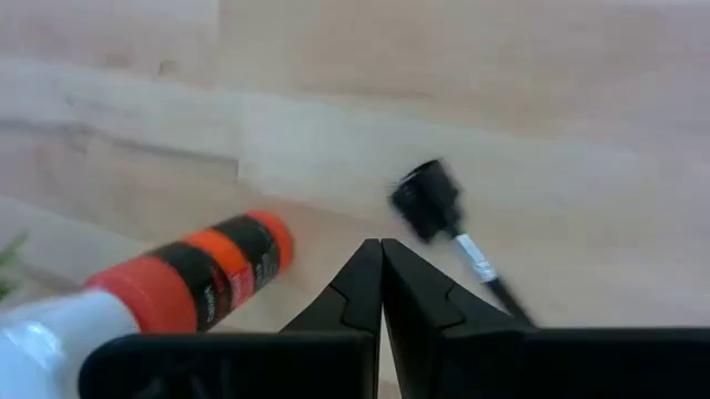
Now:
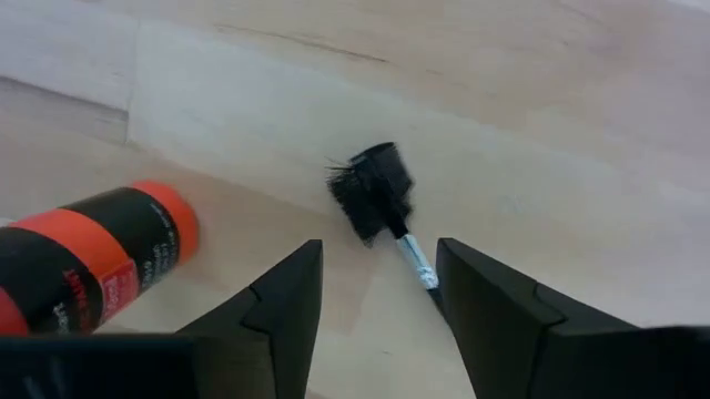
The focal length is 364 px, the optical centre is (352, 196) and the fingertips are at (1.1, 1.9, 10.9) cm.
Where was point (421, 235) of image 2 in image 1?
[473, 234]
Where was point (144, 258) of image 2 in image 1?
[257, 262]
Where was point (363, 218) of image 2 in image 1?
[421, 224]
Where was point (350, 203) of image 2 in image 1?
[408, 212]
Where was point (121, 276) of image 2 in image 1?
[242, 273]
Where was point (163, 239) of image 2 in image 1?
[268, 250]
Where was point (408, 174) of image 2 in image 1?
[455, 184]
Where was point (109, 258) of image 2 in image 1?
[235, 261]
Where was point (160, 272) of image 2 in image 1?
[268, 274]
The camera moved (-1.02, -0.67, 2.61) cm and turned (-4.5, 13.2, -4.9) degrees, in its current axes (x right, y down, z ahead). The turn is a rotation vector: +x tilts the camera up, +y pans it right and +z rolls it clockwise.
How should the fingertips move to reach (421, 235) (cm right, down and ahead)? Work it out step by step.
Same point in image 1: (473, 234)
Lens distortion: small
With the camera's turn undone = (473, 234) rotated by (4.5, -13.2, 4.9) degrees = (382, 210)
Shift in x = 382 - 421 = -39 px
Pixels from centre = 382 - 352 = 30 px
Depth = (focal length * move right - pixels from centre * move ahead) / shift = (364 * (-1.02) - 30 * 2.61) / (-39) = (-371.28 - 78.3) / (-39) = -449.58 / (-39) = 11.5 cm
Right of the camera = (x - centre x) * depth / focal length = (421 - 352) * 11.5 / 364 = 2.2 cm
Down from the camera = (y - centre y) * depth / focal length = (235 - 196) * 11.5 / 364 = 1.2 cm
From the fingertips = (right, down, depth) - fingertips = (2.2, 1.2, 11.5) - (1.1, 1.9, 10.9) = (1.1, -0.7, 0.6) cm
If I closed now, would that point be between the fingertips? maybe
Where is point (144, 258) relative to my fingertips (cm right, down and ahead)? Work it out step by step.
Same point in image 1: (257, 262)
Lens distortion: small
With the camera's turn undone = (257, 262) rotated by (4.5, -13.2, 4.9) degrees = (157, 225)
Shift in y = 225 - 258 = -33 px
Pixels from centre = 225 - 196 = 29 px
Depth = (focal length * move down - pixels from centre * move ahead) / shift = (364 * (-0.67) - 29 * 2.61) / (-33) = (-243.88 - 75.69) / (-33) = -319.57 / (-33) = 9.7 cm
Right of the camera = (x - centre x) * depth / focal length = (144 - 352) * 9.7 / 364 = -5.5 cm
Down from the camera = (y - centre y) * depth / focal length = (258 - 196) * 9.7 / 364 = 1.7 cm
From the fingertips = (right, down, depth) - fingertips = (-5.5, 1.7, 9.7) - (1.1, 1.9, 10.9) = (-6.6, -0.2, -1.2) cm
If I closed now, would that point be between the fingertips? no
